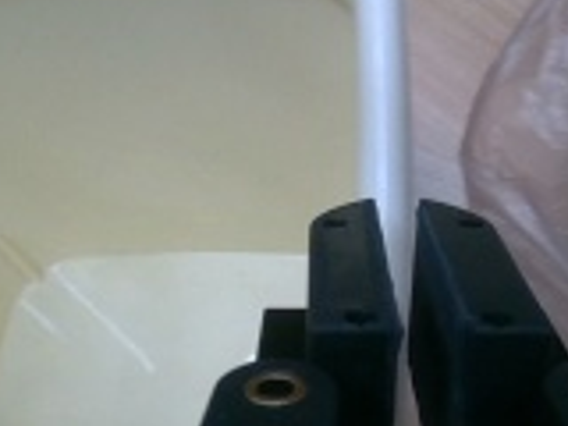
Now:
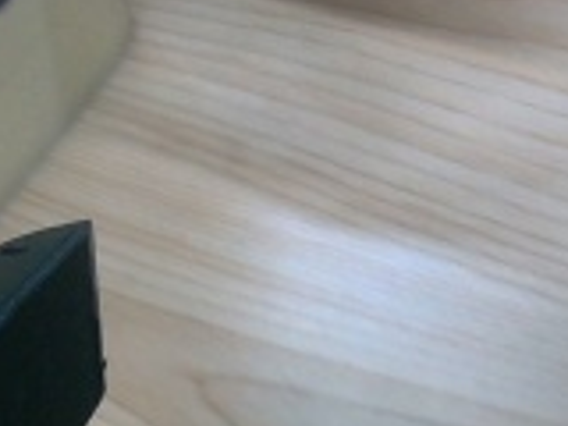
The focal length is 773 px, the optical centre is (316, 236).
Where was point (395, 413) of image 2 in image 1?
out of view
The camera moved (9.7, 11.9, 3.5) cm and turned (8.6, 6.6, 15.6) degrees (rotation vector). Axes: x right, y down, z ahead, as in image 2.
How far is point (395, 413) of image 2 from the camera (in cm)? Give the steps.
Match in image 1: out of view, so can't triangulate
Depth: about 14.7 cm
